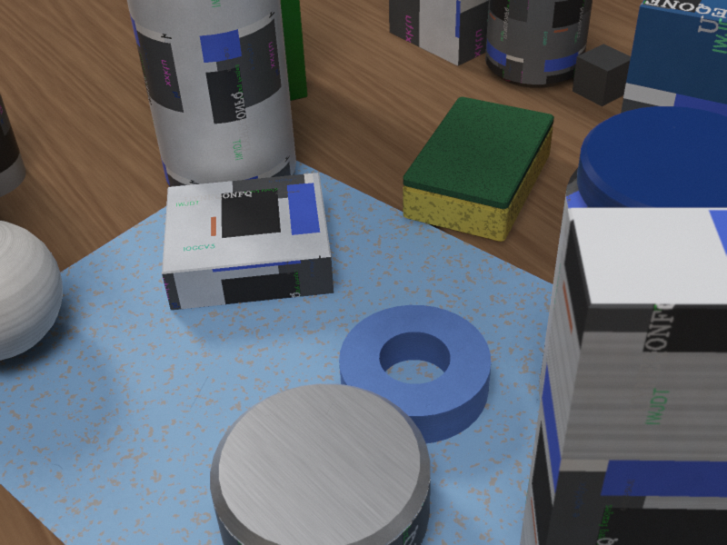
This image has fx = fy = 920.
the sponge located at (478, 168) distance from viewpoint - 50.1cm
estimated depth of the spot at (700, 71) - 38.2cm
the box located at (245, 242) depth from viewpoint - 46.5cm
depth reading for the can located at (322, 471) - 34.7cm
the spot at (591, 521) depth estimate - 27.6cm
